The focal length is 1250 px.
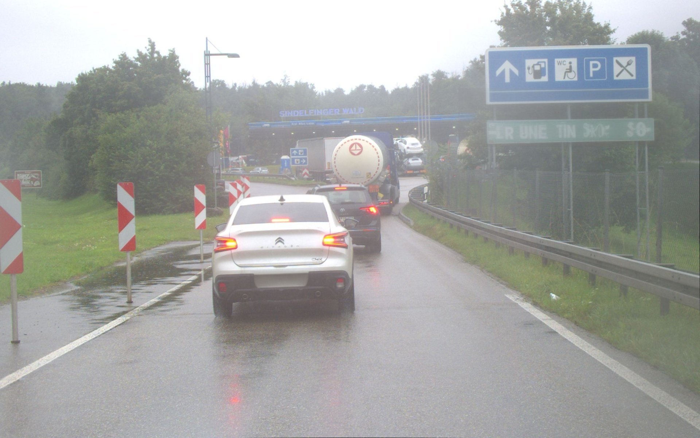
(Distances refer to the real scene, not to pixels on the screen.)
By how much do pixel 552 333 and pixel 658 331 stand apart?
3.74ft

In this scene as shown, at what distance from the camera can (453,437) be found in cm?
788

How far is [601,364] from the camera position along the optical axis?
11.0 metres

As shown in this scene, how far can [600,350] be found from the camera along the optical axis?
11.9m

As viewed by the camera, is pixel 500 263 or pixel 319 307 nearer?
pixel 319 307

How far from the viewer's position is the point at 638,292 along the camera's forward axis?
51.0ft

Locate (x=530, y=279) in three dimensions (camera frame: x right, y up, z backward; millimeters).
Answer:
(2947, -1039, -20166)

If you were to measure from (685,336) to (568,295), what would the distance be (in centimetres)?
515

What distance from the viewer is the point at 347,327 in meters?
14.4

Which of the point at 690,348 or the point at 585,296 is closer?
the point at 690,348

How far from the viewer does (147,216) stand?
18.2 metres

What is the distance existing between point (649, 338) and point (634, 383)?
115 inches

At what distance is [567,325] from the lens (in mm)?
14066

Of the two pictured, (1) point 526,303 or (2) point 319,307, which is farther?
(1) point 526,303

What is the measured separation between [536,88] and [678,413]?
2593 cm

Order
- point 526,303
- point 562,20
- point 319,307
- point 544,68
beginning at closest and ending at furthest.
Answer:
point 319,307
point 526,303
point 544,68
point 562,20

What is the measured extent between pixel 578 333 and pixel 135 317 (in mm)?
5856

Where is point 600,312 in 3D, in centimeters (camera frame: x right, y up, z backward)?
(307, -118, -1514)

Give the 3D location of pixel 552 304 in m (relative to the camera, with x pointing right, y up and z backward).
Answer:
(2.70, -1.18, -16.49)

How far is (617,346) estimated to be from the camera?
39.9 ft

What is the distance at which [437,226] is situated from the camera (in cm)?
3992

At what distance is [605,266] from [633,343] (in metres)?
3.53

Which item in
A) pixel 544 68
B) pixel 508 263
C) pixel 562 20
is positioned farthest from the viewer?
pixel 562 20
